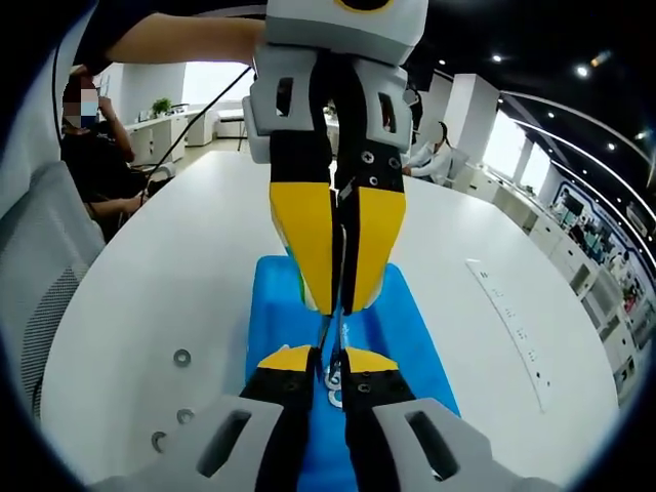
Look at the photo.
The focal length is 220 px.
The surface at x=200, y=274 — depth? 0.202 m
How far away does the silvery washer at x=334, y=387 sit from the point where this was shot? 0.137 m
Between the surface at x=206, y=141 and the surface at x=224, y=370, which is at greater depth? The surface at x=206, y=141
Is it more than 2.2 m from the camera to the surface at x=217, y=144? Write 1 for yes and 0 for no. 1
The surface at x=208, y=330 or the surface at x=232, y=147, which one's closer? The surface at x=208, y=330
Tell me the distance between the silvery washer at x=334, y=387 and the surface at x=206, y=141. 4.462 m
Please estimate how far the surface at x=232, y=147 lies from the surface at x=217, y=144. 0.454 m
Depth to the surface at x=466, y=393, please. 0.144 m
